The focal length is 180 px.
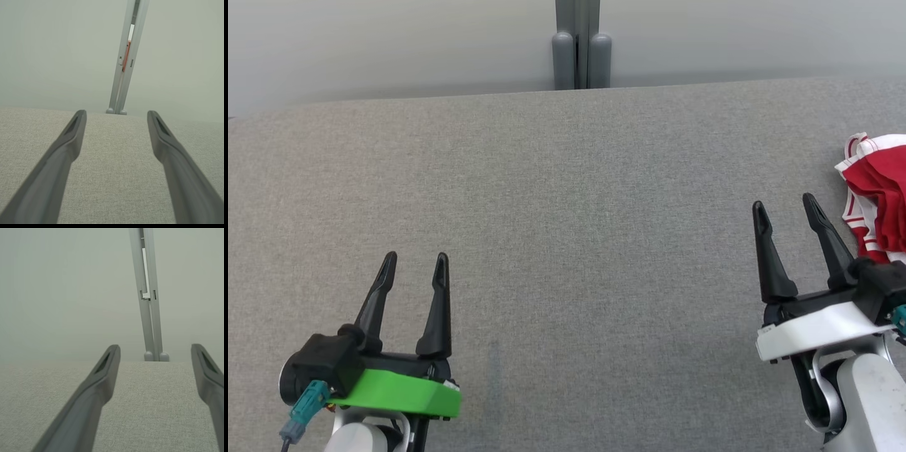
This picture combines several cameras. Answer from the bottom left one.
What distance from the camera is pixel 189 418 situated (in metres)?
0.258

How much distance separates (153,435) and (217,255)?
22.50 inches

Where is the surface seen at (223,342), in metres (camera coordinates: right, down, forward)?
(0.424, 0.012, 0.626)

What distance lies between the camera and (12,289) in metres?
0.924

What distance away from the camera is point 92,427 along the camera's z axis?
73mm

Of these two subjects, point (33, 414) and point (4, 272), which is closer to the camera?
point (33, 414)

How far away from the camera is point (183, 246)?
21.96 inches

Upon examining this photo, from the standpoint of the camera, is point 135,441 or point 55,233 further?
point 55,233

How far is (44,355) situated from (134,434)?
0.843 meters

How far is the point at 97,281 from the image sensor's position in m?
0.741

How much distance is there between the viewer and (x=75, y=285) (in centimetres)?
78.7

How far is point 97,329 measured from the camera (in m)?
0.832

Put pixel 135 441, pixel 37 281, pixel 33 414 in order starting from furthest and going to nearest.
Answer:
pixel 37 281 > pixel 33 414 > pixel 135 441

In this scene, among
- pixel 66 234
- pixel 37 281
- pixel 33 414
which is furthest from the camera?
pixel 37 281

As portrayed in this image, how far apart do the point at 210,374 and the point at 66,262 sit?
2.604ft

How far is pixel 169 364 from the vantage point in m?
0.429

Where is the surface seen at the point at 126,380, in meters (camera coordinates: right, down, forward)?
(0.032, 0.087, 0.394)

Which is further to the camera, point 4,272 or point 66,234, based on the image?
point 4,272

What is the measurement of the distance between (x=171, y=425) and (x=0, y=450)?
0.847 ft

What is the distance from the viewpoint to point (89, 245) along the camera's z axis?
695 millimetres

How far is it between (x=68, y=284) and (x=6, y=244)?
0.322 m

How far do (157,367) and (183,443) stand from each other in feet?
0.691

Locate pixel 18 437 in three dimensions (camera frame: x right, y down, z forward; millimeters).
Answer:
(-146, 153, 315)
